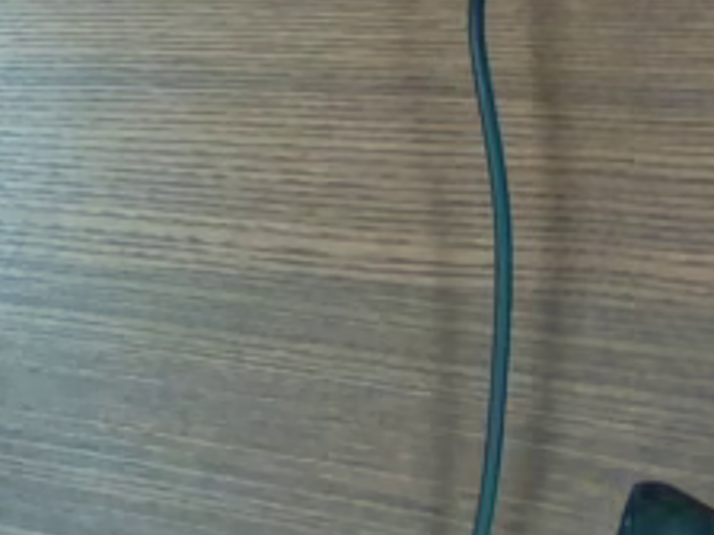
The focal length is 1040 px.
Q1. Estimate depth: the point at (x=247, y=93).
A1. Approximately 11.7in.

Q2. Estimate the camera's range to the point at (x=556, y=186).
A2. Approximately 11.4in.

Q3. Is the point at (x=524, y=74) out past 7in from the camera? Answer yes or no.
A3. Yes.

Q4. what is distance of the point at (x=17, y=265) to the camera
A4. Approximately 11.9in.

